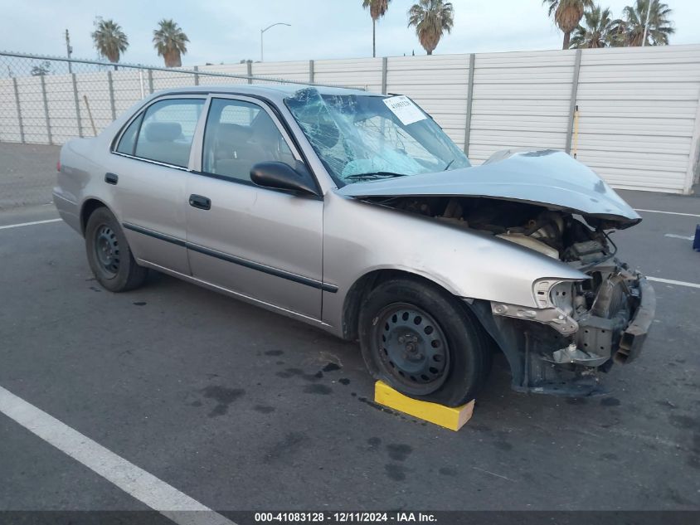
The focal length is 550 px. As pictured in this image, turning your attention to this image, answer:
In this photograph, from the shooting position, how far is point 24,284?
503cm

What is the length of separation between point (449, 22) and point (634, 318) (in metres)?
35.5

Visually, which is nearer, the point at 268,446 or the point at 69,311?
the point at 268,446

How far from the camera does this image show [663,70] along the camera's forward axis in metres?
12.9

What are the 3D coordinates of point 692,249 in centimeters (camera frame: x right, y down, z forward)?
(432, -17, 694)

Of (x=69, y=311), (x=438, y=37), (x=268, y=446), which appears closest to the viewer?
(x=268, y=446)

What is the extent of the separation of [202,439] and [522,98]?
14.2 metres

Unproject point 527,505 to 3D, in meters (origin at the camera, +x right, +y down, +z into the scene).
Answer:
(0.76, 1.04, 2.36)

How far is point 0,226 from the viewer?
7426mm

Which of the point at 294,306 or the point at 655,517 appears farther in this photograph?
the point at 294,306

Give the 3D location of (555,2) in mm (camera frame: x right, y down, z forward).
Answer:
(10188, -12926, 27336)

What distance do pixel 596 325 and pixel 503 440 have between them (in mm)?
759

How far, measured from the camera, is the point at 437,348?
288 centimetres

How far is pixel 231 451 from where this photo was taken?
267 centimetres

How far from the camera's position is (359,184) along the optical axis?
10.4ft

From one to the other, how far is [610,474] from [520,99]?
13.8 metres

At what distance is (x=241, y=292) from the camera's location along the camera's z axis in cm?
374

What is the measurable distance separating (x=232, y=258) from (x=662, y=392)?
9.27 feet

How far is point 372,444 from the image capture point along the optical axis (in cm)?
277

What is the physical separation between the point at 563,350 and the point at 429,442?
0.81 meters

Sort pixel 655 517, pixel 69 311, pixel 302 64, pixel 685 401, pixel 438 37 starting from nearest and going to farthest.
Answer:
pixel 655 517, pixel 685 401, pixel 69 311, pixel 302 64, pixel 438 37

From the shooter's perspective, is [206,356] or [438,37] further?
[438,37]

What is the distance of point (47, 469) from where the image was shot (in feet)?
8.13
